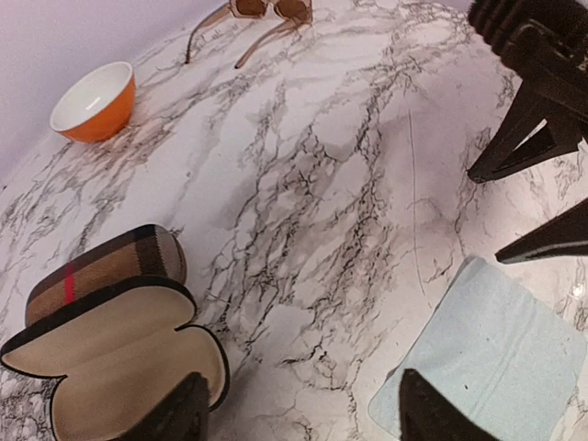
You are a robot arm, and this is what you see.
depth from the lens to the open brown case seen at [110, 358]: ~18.2 cm
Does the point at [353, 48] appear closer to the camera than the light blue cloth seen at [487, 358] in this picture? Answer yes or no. No
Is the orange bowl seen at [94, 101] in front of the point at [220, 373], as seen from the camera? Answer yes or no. No
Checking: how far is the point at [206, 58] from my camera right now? ~36.9 cm
